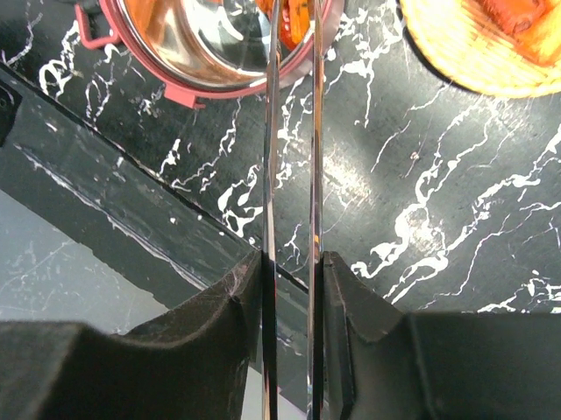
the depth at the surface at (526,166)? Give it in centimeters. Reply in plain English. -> Looking through the camera, the surface at (526,166) is about 29.4 cm away.
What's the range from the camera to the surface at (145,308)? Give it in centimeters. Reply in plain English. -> The surface at (145,308) is at a depth of 43.7 cm.
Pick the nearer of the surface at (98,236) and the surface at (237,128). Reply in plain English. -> Of the surface at (98,236) and the surface at (237,128), the shallower in depth is the surface at (237,128).
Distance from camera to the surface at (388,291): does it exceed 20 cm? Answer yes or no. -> yes
